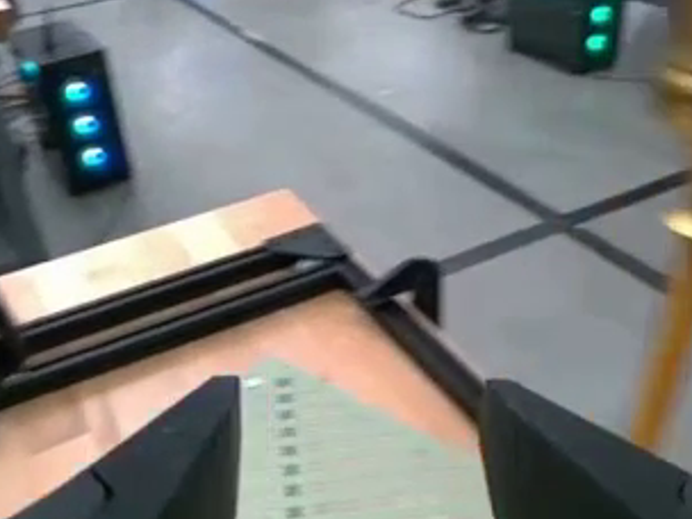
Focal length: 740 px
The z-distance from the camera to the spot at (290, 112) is 10.3 feet.
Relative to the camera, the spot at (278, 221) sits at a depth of 2.5 feet.
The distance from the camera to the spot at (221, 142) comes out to 9.6 feet.
